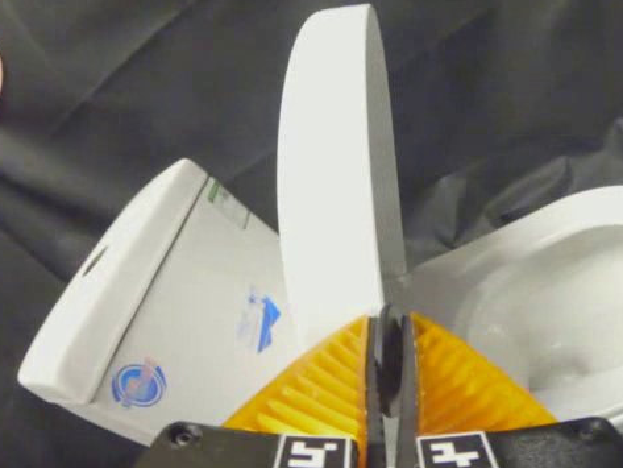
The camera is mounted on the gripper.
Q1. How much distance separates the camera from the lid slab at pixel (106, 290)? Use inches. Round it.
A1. 13 inches

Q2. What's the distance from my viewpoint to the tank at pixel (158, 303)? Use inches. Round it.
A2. 15 inches

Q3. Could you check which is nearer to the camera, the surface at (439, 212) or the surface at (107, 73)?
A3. The surface at (107, 73)

